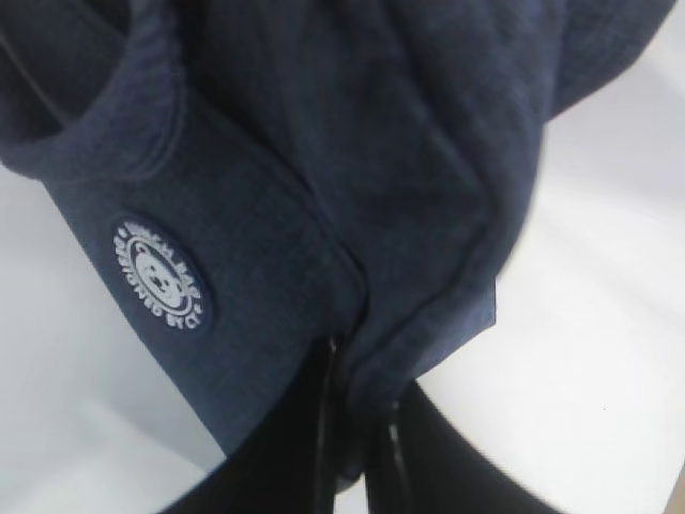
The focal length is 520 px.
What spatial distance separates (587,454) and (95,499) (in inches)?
7.56

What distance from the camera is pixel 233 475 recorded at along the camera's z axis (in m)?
0.07

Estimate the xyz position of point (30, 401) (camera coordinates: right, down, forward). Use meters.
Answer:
(-0.105, 0.054, 0.179)

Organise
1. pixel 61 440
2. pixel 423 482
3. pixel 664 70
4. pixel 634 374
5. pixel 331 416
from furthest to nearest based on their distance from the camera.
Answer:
pixel 664 70, pixel 634 374, pixel 61 440, pixel 331 416, pixel 423 482

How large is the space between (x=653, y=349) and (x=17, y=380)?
0.886 ft

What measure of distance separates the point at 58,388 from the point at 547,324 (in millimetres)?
202

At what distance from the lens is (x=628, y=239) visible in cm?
27.7

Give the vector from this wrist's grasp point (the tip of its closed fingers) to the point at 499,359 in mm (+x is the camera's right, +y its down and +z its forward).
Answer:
(66, 17, 112)

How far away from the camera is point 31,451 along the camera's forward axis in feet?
0.57

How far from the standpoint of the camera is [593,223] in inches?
10.80

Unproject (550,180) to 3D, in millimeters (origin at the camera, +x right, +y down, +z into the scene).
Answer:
(109, -31, 277)

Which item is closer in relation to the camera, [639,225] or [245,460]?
[245,460]

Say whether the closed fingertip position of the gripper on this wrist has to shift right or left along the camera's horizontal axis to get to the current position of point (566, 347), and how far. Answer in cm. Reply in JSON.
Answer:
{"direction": "right", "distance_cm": 10.0}

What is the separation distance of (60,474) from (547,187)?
0.25 m

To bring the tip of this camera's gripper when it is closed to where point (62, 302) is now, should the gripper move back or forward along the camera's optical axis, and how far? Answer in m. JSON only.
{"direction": "forward", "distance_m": 0.073}

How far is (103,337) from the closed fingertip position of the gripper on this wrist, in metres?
0.12

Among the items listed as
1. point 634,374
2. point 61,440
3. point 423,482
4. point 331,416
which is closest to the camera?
point 423,482

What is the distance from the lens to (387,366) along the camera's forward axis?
0.09 metres

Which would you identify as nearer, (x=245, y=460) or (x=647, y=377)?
(x=245, y=460)

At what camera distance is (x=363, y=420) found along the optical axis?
9.0 cm

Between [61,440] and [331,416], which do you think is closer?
[331,416]

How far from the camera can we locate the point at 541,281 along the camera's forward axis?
9.94 inches

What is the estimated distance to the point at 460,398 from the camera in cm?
22.0

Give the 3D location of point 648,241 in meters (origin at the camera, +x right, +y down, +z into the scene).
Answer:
(0.160, 0.001, 0.279)

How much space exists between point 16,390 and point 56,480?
0.03 m

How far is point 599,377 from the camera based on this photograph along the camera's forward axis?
24.2 cm

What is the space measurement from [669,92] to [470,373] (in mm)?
234
